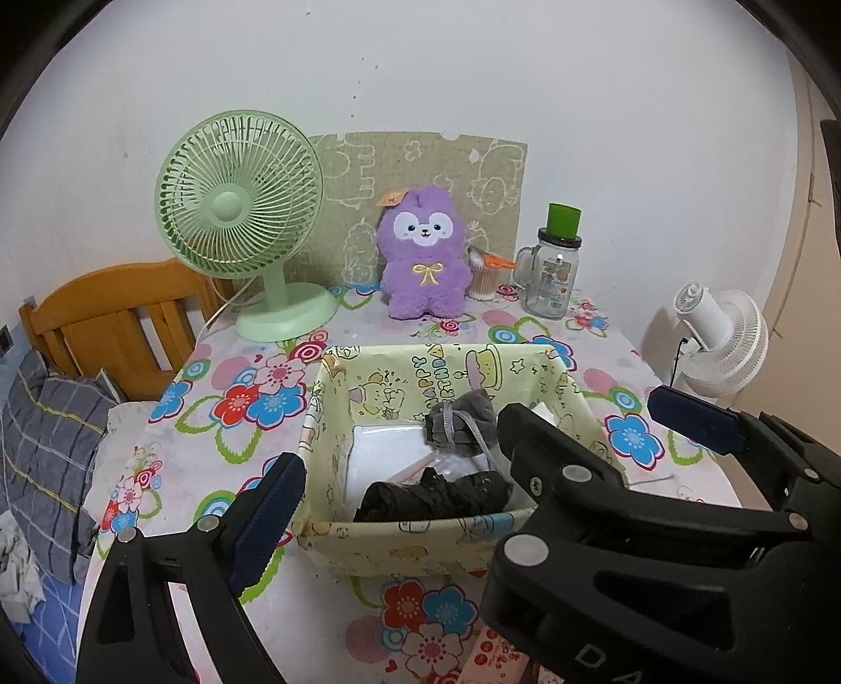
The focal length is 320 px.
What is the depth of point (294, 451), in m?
0.290
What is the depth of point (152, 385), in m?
0.631
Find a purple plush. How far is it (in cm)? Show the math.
Position in the image: (419, 233)
Edges: (385, 257), (464, 249)
Apparent size = √((464 − 385)² + (257 − 249)²) = 79 px
Physical size ≈ 12.1 cm
Depth = focal length × physical size ÷ apparent size = 320 × 12.1 ÷ 79 = 49.0 cm
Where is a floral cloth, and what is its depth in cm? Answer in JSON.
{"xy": [235, 407], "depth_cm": 33.0}
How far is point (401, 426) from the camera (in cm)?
30.0
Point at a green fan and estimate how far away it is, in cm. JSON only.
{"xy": [237, 195], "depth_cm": 26.9}
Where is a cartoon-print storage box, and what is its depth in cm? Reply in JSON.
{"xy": [363, 385], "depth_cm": 27.1}
